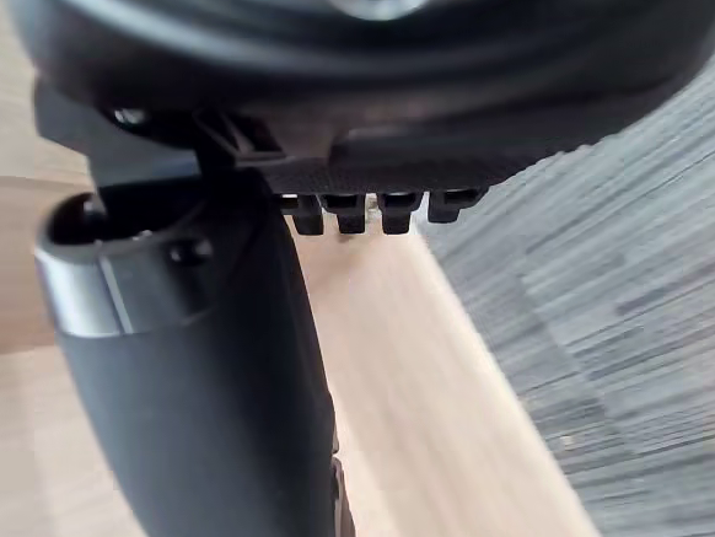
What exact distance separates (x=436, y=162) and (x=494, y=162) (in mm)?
10

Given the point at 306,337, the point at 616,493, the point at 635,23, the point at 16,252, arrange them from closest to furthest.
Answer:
1. the point at 635,23
2. the point at 306,337
3. the point at 16,252
4. the point at 616,493

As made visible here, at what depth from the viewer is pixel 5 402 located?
0.466 m

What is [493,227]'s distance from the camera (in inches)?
24.59

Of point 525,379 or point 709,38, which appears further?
point 525,379

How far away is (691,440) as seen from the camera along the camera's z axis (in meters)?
0.476

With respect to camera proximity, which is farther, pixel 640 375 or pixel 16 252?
pixel 640 375

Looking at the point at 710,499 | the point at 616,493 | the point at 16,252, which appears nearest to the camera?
the point at 16,252

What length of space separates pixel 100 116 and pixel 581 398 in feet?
2.186

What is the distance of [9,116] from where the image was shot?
25.6 centimetres

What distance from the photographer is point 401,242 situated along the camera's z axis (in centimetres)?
68.7

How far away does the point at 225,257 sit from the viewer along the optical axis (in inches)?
2.08

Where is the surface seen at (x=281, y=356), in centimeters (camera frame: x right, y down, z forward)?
(-1.3, 1.5, 6.1)

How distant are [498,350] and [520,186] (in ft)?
0.904

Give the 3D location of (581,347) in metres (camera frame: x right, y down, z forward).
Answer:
(0.335, 0.118, 0.552)

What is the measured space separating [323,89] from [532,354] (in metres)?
0.644

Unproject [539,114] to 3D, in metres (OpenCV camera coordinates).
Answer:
(0.024, -0.021, 0.050)

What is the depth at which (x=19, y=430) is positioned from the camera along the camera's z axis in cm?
46.1

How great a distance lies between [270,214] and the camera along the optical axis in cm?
6.5

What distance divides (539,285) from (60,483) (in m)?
0.722

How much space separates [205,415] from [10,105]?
1.059 feet

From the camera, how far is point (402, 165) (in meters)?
0.066

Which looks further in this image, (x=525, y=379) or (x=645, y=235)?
(x=525, y=379)
